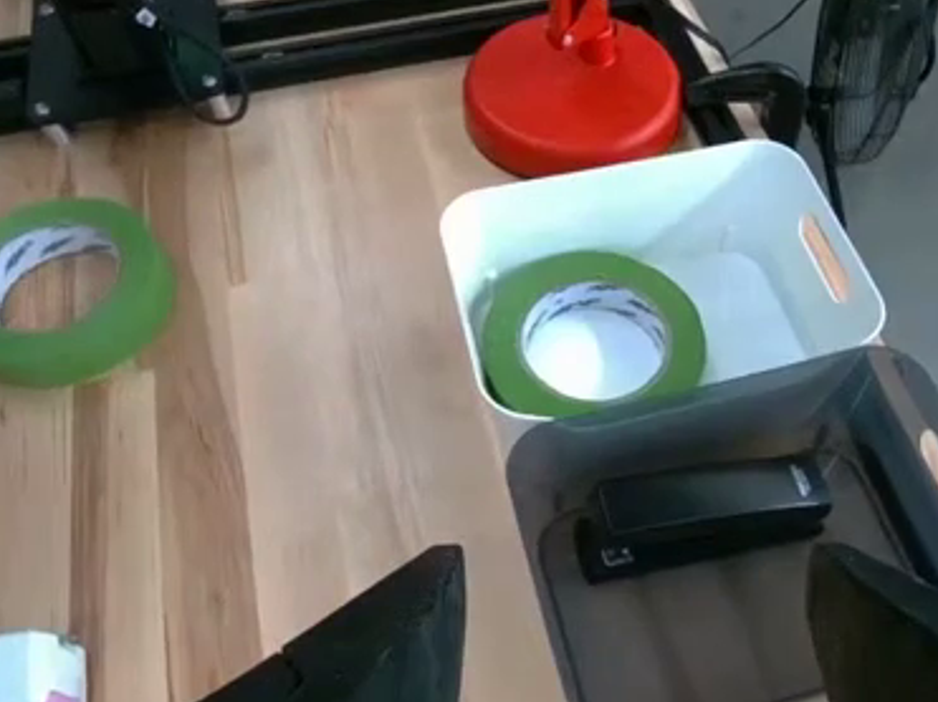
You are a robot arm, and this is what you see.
Should I advise someone starting from the black stapler to search to the right in the image for the green tape roll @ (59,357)?
no
Suppose the green tape roll and the black stapler swapped spots. In the image, which side of the black stapler would the green tape roll then be on: right or left?
right
